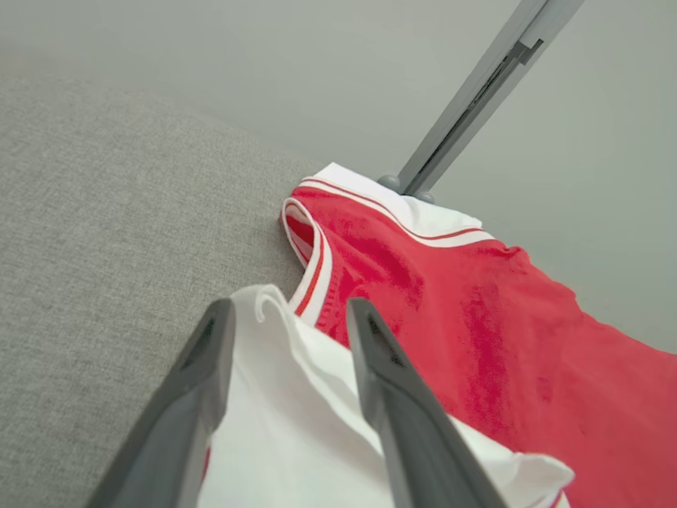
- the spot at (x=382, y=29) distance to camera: 23 in.
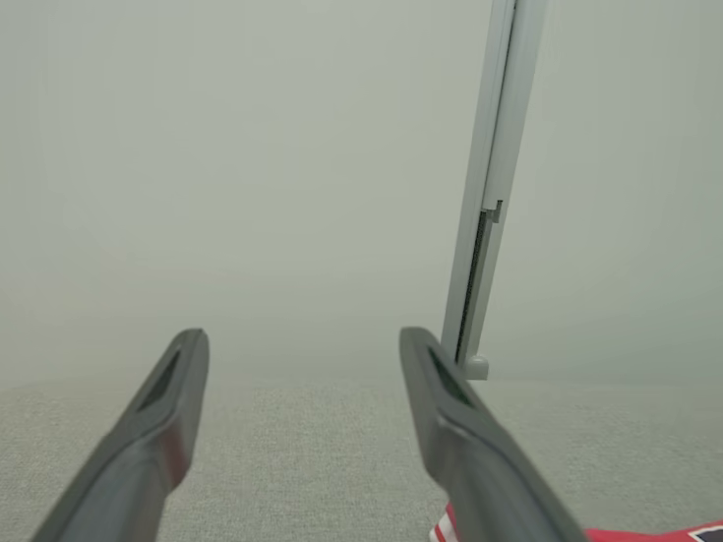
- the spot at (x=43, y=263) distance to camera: 29 in.
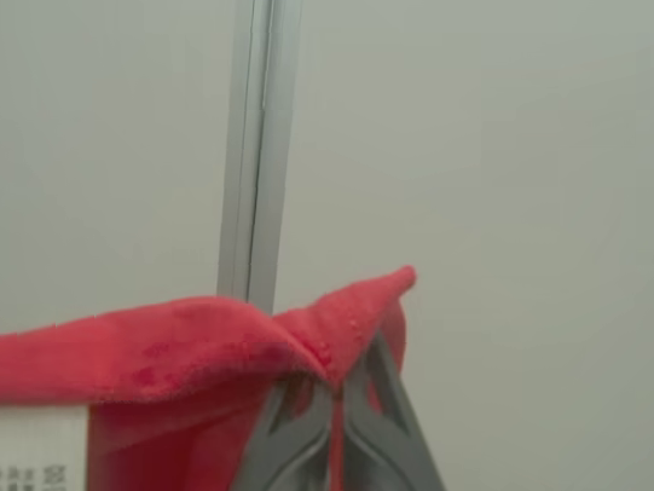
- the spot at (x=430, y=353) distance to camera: 26 in.
